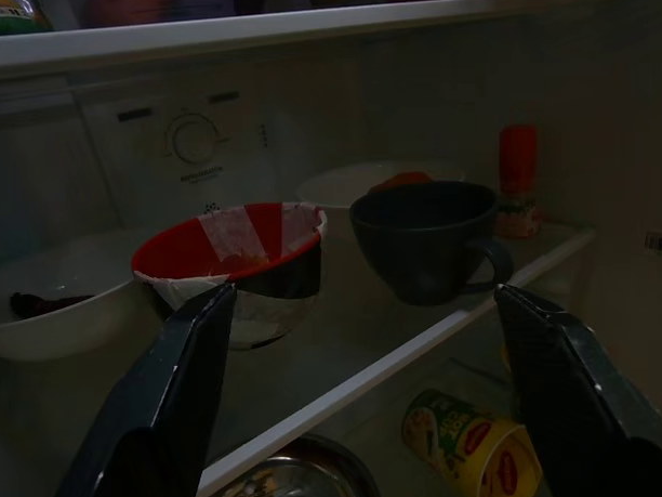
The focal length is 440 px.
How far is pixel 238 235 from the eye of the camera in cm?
33.4

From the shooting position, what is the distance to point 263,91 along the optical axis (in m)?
0.487

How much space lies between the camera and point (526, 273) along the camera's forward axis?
0.319m

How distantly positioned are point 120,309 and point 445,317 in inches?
7.91

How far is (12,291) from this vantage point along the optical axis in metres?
0.339

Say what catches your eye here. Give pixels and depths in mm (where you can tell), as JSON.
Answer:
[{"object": "red bowl", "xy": [234, 248], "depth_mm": 329}, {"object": "dark cup", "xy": [422, 237]}]

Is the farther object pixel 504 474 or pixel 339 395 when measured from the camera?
pixel 504 474

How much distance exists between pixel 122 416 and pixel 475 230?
0.225m

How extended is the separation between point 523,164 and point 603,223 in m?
0.085

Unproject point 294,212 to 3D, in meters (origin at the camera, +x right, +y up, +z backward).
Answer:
(-0.027, 0.027, -0.326)

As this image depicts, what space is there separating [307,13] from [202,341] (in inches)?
5.28

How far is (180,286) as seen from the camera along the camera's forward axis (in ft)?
0.692

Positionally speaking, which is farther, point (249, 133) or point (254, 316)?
point (249, 133)

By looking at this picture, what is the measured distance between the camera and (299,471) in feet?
1.266

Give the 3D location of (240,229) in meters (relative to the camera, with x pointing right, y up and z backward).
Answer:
(-0.068, 0.015, -0.336)

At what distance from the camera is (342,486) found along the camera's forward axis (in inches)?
14.64

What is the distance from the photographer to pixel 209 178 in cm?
46.4

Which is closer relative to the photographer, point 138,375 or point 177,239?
point 138,375
